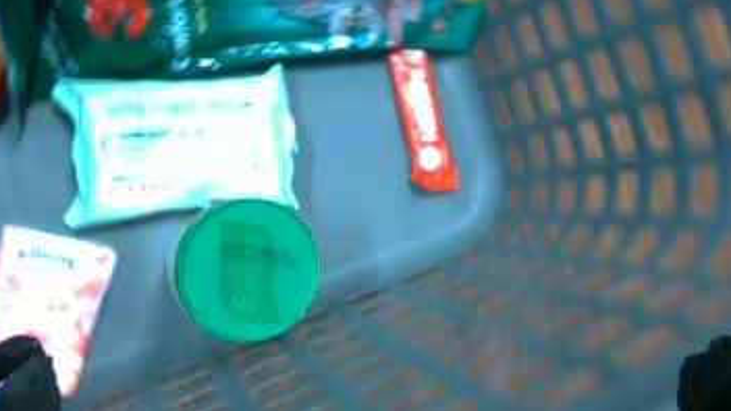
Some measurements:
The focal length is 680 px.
(1) Can you confirm the red-and-white packet @ (48,279) lies to the right of the end effector?
Solution: No
(2) depth of the red-and-white packet @ (48,279)
I need it in cm.
Solution: 34.8cm or so.
